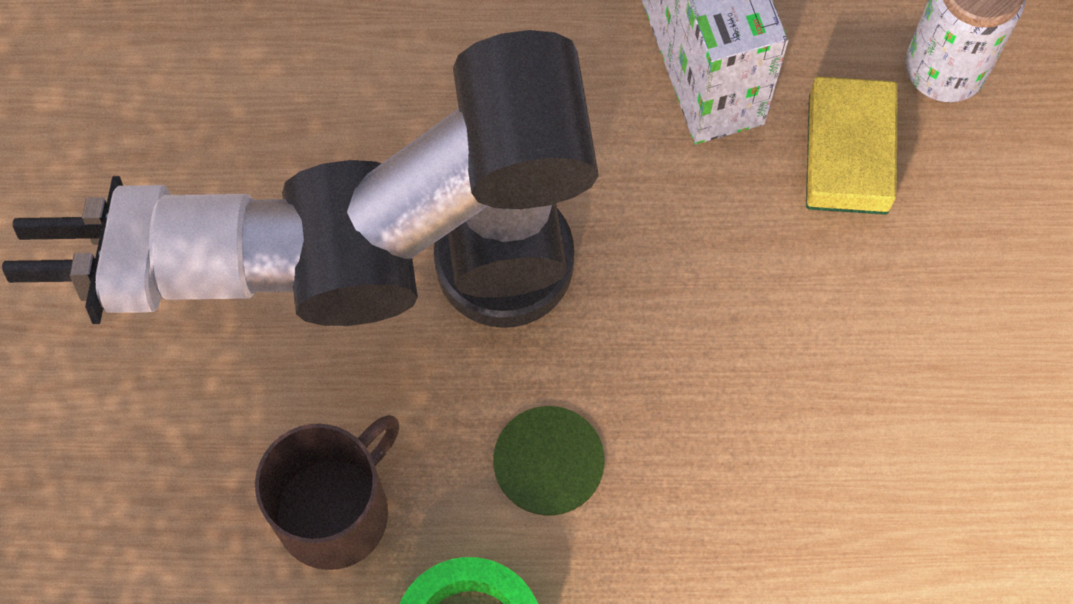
the sponge at x=851, y=146 distance from viewpoint (meters):
1.51
depth at the coaster at x=549, y=460 (meters):
1.46
sensor-to-mug at x=326, y=492 distance (meters):
1.46
farther from camera (the spot at x=487, y=157 vs the spot at x=950, y=29):
spot at x=950, y=29
the spot at x=415, y=265 range from camera (meters):
1.52
Euclidean the sponge at x=851, y=146–the coaster at x=549, y=460 (meters):
0.36
the spot at x=866, y=292 depth from viewpoint (meters):
1.51
